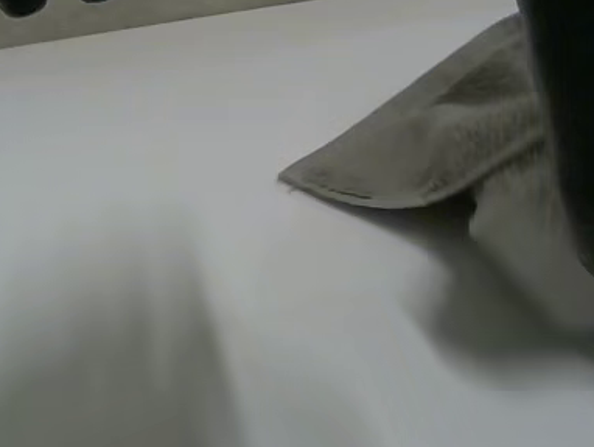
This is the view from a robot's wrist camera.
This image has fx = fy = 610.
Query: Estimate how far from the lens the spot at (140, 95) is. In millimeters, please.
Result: 526 mm
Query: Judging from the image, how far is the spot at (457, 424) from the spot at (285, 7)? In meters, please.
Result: 0.600 m
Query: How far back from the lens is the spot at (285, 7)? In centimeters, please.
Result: 73.0 cm
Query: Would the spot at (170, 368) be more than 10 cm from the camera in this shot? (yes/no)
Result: yes
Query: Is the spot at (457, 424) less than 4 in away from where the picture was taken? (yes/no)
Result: no
